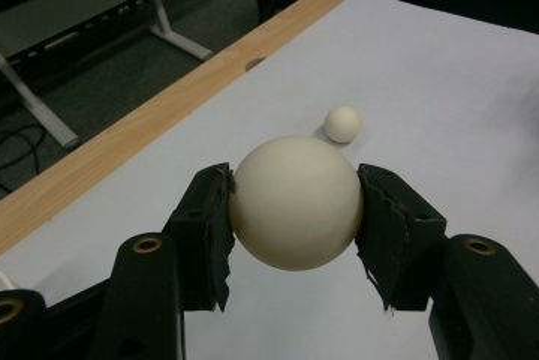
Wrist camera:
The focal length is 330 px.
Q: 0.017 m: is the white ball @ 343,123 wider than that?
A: yes
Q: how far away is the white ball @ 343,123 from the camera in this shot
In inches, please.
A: 13.3 in
